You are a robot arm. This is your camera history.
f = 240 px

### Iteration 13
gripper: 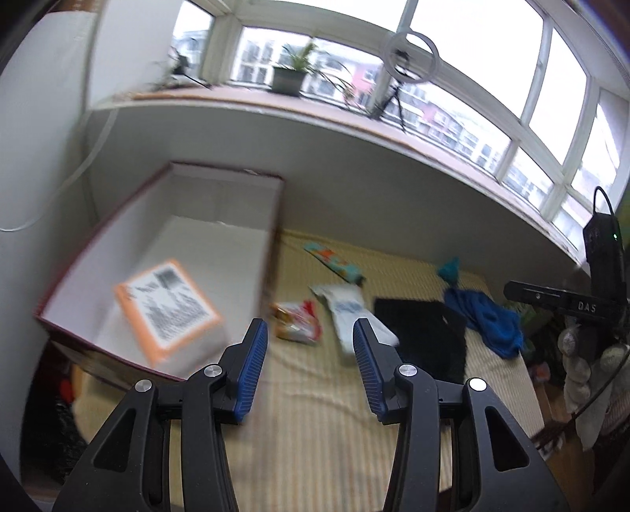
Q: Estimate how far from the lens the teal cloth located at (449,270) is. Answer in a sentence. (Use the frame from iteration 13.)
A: In camera coordinates, the teal cloth located at (449,270) has a depth of 426 mm.

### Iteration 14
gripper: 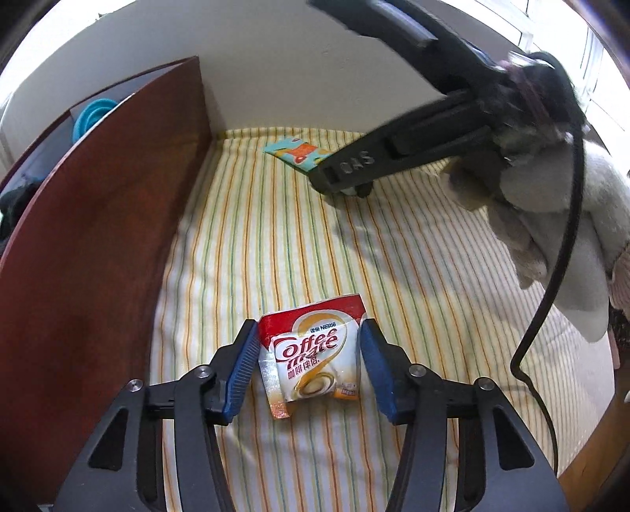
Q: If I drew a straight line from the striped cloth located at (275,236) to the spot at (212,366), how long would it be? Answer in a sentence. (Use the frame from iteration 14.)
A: The estimated distance from the spot at (212,366) to the striped cloth located at (275,236) is 107 mm.
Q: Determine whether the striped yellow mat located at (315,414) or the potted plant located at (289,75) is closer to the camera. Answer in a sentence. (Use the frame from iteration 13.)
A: From the camera's viewpoint, the closer of the striped yellow mat located at (315,414) and the potted plant located at (289,75) is the striped yellow mat.
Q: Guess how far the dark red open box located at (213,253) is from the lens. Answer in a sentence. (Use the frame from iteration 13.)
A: The dark red open box located at (213,253) lies at roughly 340 mm from the camera.
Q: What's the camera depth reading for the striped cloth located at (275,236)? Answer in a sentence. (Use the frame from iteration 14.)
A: Relative to the camera, the striped cloth located at (275,236) sits at a depth of 168 mm.
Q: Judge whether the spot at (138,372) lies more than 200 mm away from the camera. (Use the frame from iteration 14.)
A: no
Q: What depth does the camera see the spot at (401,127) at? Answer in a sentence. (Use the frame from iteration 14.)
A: The spot at (401,127) is at a depth of 66 mm.
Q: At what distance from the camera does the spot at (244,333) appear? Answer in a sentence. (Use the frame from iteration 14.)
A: In camera coordinates, the spot at (244,333) has a depth of 100 mm.
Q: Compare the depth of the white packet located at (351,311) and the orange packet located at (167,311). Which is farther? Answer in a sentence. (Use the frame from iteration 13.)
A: Of the white packet located at (351,311) and the orange packet located at (167,311), the one sitting further away is the white packet.
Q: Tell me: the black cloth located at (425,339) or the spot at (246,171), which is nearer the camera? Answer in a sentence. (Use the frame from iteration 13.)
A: Comparing how far the black cloth located at (425,339) and the spot at (246,171) are from the camera, the nearer is the black cloth located at (425,339).
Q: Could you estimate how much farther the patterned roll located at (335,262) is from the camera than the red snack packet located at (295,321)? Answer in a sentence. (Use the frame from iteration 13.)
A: The range offset of the patterned roll located at (335,262) beyond the red snack packet located at (295,321) is 102 mm.
